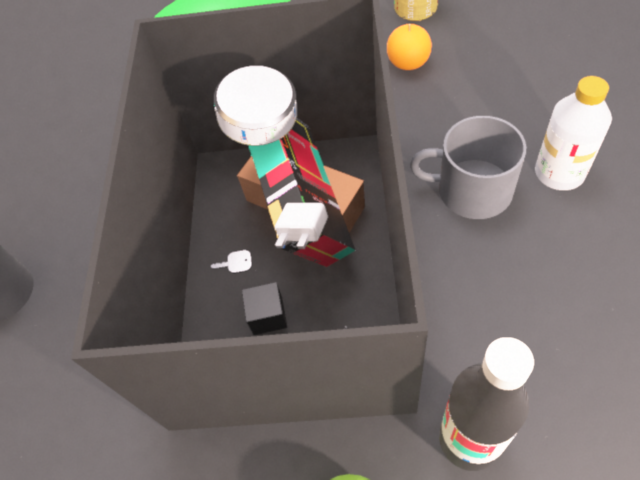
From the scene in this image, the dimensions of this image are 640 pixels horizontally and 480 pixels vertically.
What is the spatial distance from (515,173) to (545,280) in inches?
4.93

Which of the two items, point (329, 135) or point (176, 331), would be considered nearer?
point (176, 331)

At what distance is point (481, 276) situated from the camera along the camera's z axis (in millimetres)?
668

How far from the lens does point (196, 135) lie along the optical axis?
776 mm

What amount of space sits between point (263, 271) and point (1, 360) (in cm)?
32.0

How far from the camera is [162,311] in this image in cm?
61.0

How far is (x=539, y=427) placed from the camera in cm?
57.7

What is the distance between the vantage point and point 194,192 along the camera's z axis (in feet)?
2.53

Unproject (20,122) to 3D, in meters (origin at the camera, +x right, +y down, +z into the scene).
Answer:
(-0.452, -0.177, 0.881)

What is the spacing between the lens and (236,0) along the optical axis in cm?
95.7

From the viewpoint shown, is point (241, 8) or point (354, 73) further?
point (354, 73)

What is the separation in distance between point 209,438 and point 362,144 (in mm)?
416

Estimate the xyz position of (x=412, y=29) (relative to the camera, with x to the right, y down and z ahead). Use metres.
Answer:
(0.128, -0.292, 0.810)

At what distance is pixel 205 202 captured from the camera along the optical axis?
0.76 metres

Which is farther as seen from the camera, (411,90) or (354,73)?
(411,90)

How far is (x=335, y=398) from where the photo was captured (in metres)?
0.54

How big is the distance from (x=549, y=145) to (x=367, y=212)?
226 millimetres

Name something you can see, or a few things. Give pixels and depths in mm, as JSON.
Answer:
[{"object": "plug", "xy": [300, 223], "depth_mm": 542}]
